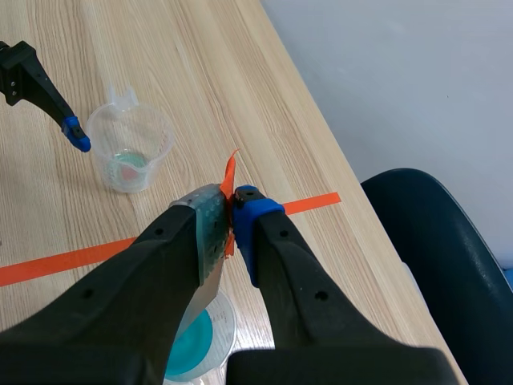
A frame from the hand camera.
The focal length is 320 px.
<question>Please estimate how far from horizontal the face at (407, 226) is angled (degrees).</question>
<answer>63</answer>
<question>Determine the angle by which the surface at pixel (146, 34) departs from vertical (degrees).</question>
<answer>90</answer>
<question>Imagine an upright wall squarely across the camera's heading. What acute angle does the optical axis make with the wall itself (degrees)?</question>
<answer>35</answer>
